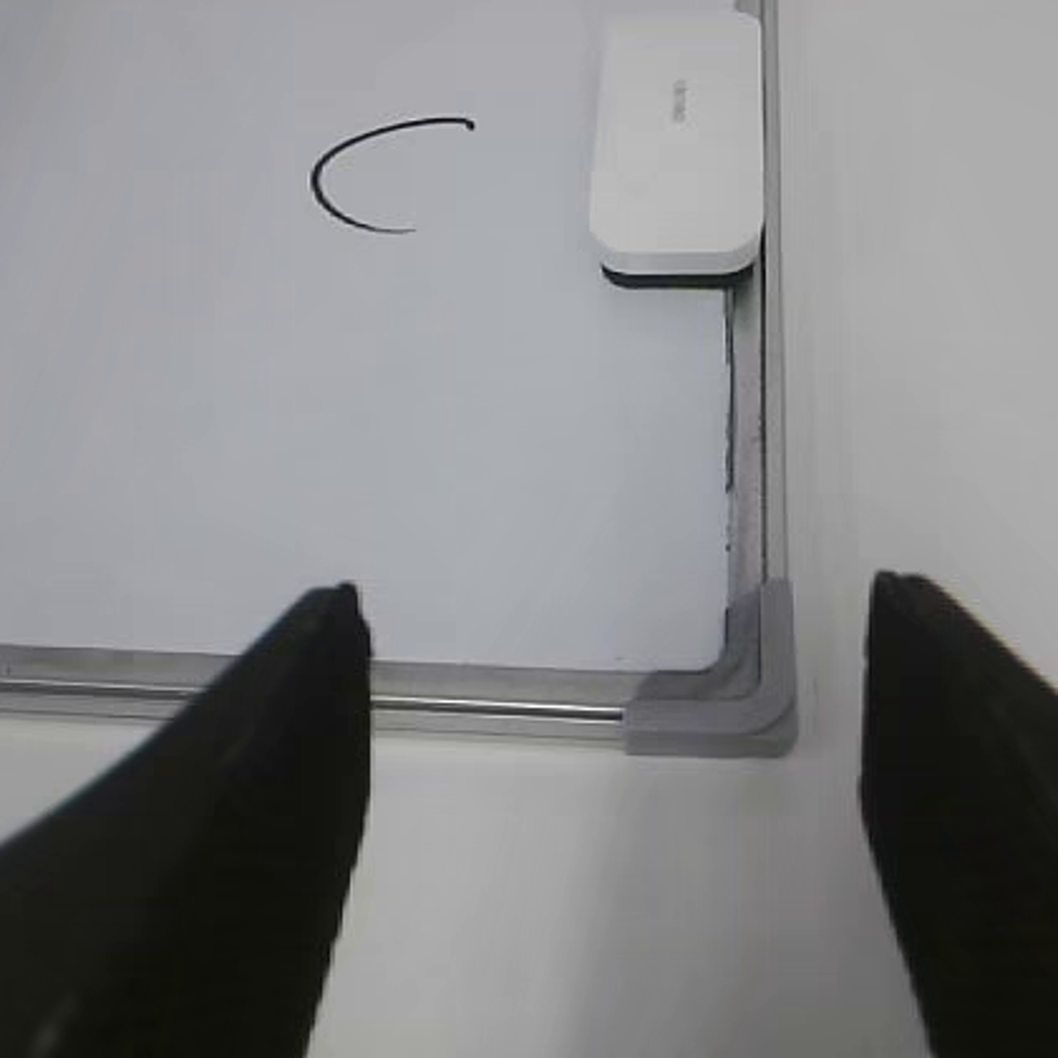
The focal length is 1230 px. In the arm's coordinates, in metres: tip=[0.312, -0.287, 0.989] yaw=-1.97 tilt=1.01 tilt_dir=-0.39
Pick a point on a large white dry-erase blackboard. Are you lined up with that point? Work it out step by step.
Large white dry-erase blackboard: pixel (132, 396)
Spot straight below the gripper: (615, 1007)
Offset right in the picture ~ -0.160 m
Offset up in the picture ~ 0.191 m
Picture right, in the arm's axes = (cos(yaw), sin(yaw)) = (cos(-1.97), sin(-1.97)) = (-0.389, -0.921)
Picture up, in the arm's axes = (-sin(yaw), cos(yaw)) = (0.921, -0.389)
Move = offset right * picture right + offset up * picture up = -0.160 * (-0.389, -0.921) + 0.191 * (0.921, -0.389) = (0.238, 0.073) m
Goal = tip + move = (0.312, -0.287) + (0.238, 0.073) = (0.550, -0.214) m
Distance to move = sqrt(0.238**2 + 0.073**2) = 0.249 m
Lined up (within 0.02 m)? 0.249 >= 0.02, so no
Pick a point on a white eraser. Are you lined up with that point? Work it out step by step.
White eraser: pixel (676, 182)
Spot straight below the gripper: (615, 1007)
Offset right in the picture ~ 0.025 m
Offset up in the picture ~ 0.261 m
Picture right, in the arm's axes = (cos(yaw), sin(yaw)) = (cos(-1.97), sin(-1.97)) = (-0.389, -0.921)
Picture up, in the arm's axes = (-sin(yaw), cos(yaw)) = (0.921, -0.389)
Move = offset right * picture right + offset up * picture up = 0.025 * (-0.389, -0.921) + 0.261 * (0.921, -0.389) = (0.231, -0.125) m
Goal = tip + move = (0.312, -0.287) + (0.231, -0.125) = (0.543, -0.412) m
Distance to move = sqrt(0.231**2 + (-0.125)**2) = 0.263 m
Lined up (within 0.02 m)? 0.263 >= 0.02, so no
